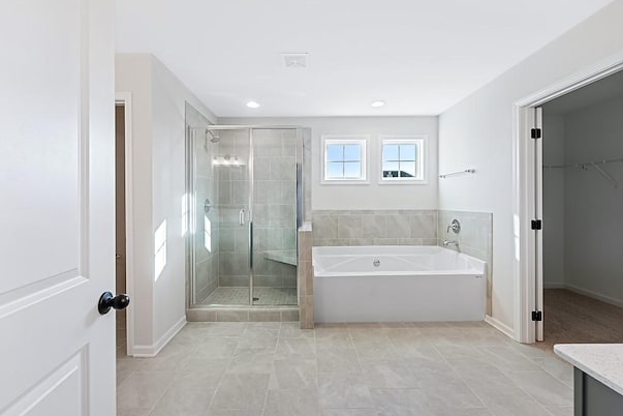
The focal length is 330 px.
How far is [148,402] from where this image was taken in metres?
1.96

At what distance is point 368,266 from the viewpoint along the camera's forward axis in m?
4.36

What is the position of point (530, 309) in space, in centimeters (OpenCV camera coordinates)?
(188, 87, 283)

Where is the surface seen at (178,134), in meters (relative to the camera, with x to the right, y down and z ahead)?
(-1.28, -0.71, 3.13)

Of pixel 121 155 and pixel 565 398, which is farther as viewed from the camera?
pixel 121 155

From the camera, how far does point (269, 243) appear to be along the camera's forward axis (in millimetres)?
3809

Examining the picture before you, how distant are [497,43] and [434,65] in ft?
1.65

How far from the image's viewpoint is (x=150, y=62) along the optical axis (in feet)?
8.46

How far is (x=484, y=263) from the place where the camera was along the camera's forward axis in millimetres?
3340

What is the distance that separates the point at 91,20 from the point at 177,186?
7.48ft

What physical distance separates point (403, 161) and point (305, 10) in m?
3.08

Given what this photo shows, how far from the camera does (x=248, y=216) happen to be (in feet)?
12.2

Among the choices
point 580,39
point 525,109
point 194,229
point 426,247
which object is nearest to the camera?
point 580,39

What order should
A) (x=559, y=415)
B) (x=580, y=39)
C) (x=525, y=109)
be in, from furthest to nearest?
(x=525, y=109), (x=580, y=39), (x=559, y=415)

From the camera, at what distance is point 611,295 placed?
13.0 feet

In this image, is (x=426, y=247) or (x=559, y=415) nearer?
(x=559, y=415)

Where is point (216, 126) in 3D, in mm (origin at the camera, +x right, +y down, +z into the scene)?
(-1060, -903, 3628)

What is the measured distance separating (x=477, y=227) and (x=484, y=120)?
1106 millimetres

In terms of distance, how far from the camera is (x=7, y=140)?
65 cm

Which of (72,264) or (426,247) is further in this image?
(426,247)

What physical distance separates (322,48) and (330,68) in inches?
15.4

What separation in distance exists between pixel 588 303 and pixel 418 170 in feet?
8.35

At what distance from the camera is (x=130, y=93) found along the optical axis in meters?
2.56
